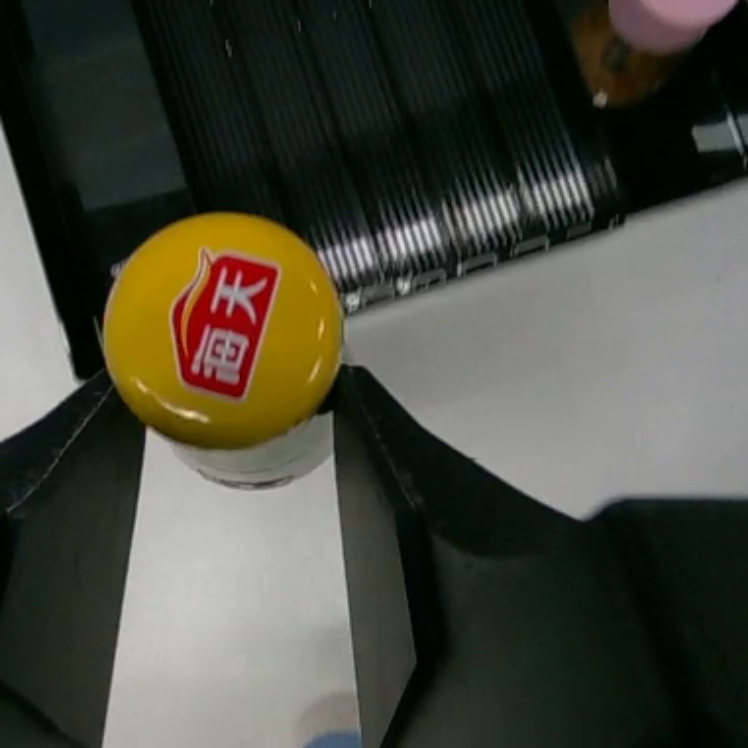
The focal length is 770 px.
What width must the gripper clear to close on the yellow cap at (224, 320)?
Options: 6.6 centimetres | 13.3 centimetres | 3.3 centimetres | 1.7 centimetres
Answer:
3.3 centimetres
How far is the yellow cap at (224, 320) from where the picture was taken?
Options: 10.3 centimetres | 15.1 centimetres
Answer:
10.3 centimetres
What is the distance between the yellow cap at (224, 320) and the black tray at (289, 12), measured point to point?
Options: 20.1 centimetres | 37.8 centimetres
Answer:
37.8 centimetres
